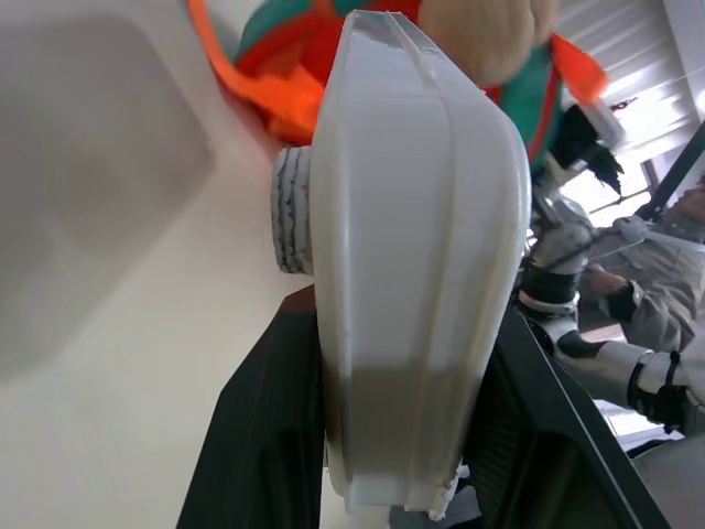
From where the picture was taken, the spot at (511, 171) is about 5.7 cm away.
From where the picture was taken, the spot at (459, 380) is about 6.3 cm away.
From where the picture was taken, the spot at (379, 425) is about 6.8 cm away.
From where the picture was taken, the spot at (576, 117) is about 31.3 cm away.
